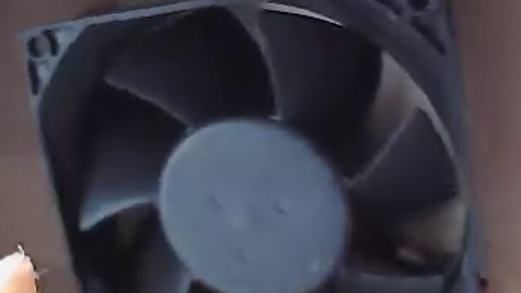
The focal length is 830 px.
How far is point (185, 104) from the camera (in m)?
0.178
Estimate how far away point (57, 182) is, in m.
0.180
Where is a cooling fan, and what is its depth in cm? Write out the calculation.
Pixel: (240, 205)
Opposite edges: (63, 222), (466, 183)
Span in pixels = sqrt((466 - 63)^2 + (222 - 183)^2) = 405 px
Physical span ≈ 9.2 cm
Depth = focal length * physical span / span in pixels = 830 * 9.2 / 405 = 18.9 cm
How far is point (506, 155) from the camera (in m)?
0.196
